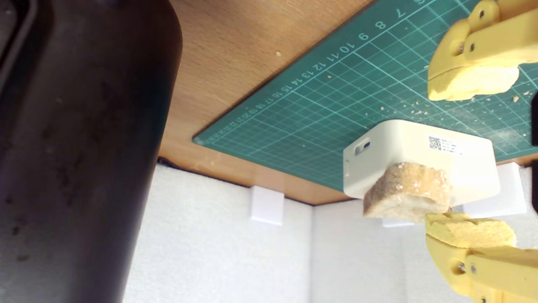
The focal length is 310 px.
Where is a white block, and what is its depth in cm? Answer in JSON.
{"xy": [266, 198], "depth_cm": 64.9}
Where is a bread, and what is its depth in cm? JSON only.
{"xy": [408, 194], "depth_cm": 29.0}
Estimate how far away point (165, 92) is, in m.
0.182
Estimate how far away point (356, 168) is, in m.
0.379
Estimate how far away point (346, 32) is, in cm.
23.2
